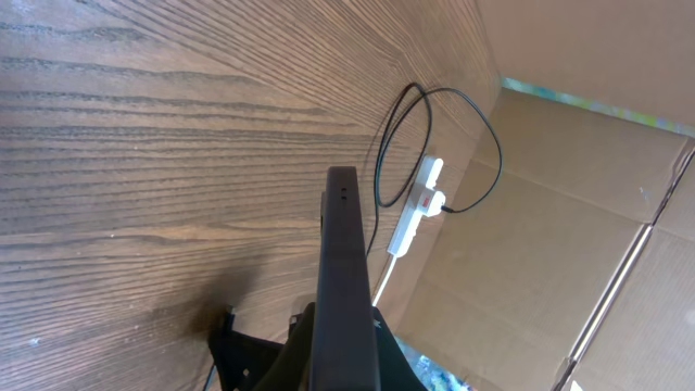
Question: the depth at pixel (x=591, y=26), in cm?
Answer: 51.6 centimetres, roughly.

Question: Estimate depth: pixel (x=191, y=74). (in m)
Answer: 0.223 metres from the camera.

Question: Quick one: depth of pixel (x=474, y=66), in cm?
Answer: About 69.7 centimetres.

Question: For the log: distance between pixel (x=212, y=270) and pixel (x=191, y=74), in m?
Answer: It's about 0.170 metres.

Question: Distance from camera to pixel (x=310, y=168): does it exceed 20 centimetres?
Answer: yes

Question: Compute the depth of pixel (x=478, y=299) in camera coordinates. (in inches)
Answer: I'd say 39.4 inches.

